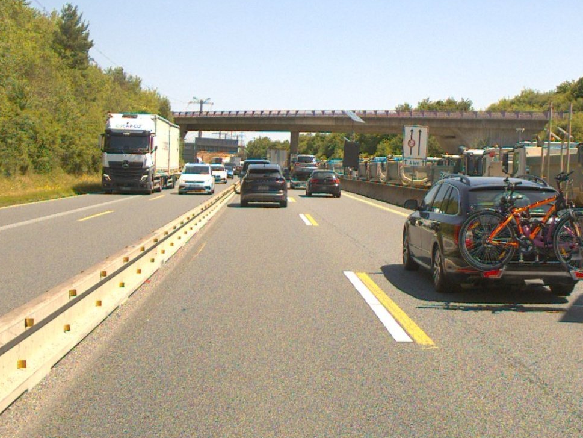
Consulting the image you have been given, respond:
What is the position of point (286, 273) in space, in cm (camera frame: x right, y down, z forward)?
(-7, 75, 1426)

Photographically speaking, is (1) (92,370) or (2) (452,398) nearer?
(2) (452,398)

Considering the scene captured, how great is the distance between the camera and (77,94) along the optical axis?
2980 inches

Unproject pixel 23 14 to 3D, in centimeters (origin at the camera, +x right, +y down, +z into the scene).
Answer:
(-2032, -1480, 7314)

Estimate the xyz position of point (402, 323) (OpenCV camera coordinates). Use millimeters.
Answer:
(1117, 992, 9794)

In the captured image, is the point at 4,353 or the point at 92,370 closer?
the point at 4,353

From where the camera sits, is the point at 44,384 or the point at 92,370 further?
the point at 92,370

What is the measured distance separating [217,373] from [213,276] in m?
6.41

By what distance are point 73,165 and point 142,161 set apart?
52.5 ft

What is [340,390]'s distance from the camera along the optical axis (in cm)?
686

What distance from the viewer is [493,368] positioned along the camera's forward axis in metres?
7.69

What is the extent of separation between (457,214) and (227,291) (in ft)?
9.78

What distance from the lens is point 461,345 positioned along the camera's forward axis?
28.3 ft

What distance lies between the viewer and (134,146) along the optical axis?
5216 cm

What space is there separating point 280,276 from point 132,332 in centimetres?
495

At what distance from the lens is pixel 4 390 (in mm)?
6136

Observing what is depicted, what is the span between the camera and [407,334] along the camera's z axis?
904 cm

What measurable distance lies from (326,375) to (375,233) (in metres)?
16.1

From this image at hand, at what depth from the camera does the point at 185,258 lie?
16.2 meters

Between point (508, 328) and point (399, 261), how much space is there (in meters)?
6.85

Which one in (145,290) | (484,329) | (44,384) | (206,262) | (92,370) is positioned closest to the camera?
(44,384)

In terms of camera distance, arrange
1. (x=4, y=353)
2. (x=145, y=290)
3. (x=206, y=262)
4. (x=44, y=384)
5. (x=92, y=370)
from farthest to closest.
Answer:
(x=206, y=262) > (x=145, y=290) > (x=92, y=370) > (x=44, y=384) > (x=4, y=353)

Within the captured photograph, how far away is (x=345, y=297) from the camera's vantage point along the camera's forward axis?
38.7 ft
